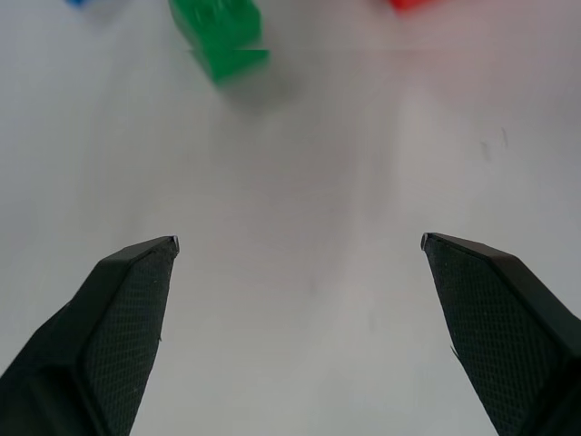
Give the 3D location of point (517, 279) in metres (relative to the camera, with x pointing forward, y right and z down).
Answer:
(0.069, 0.045, 0.012)

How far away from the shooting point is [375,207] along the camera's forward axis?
17.2 centimetres

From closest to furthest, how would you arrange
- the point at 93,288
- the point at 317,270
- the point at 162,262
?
the point at 93,288, the point at 162,262, the point at 317,270

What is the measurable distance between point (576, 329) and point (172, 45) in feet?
0.61

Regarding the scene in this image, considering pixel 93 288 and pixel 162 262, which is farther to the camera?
pixel 162 262

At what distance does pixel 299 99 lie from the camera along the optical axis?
0.18 m

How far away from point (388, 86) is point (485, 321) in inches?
5.69

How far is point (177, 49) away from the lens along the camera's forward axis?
176mm

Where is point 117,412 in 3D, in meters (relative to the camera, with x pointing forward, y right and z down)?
(0.066, -0.031, 0.037)

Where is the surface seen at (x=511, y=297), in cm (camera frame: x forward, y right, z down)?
(6.6, 4.2, 1.5)

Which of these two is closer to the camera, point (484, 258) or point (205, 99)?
point (484, 258)

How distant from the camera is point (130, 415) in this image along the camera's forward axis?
0.235ft

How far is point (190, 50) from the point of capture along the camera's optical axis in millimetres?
176

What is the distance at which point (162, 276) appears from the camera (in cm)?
9.3

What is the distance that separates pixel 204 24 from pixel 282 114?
57 mm

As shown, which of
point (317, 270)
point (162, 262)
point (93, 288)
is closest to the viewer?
point (93, 288)

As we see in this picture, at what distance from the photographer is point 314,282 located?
0.16m

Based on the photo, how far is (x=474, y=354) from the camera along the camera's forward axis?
78mm

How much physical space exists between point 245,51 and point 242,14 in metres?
0.02

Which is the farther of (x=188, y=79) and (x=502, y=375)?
(x=188, y=79)

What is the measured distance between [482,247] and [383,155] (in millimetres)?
102

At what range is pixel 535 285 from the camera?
0.07 meters
